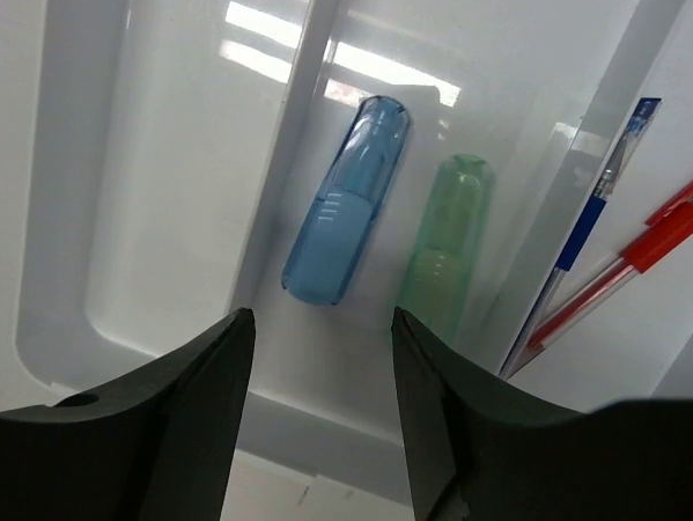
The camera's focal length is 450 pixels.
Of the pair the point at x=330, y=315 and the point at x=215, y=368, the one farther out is the point at x=330, y=315.
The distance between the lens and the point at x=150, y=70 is 18.3 cm.
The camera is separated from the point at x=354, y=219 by 17.9 cm.
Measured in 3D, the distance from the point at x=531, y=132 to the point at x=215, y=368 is 14.1 cm.
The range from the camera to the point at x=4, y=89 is 19.4 cm.
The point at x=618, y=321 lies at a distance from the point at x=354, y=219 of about 11.8 cm.
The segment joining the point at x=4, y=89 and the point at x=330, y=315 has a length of 17.3 cm.
